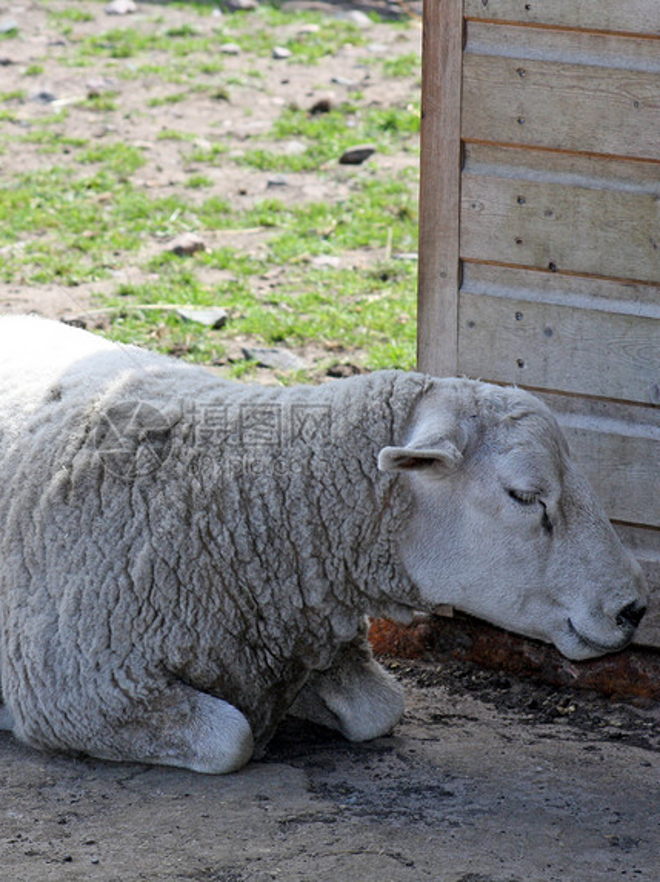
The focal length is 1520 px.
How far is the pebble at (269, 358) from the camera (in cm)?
764.5
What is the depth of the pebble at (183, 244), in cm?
909.4
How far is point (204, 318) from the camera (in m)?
8.102
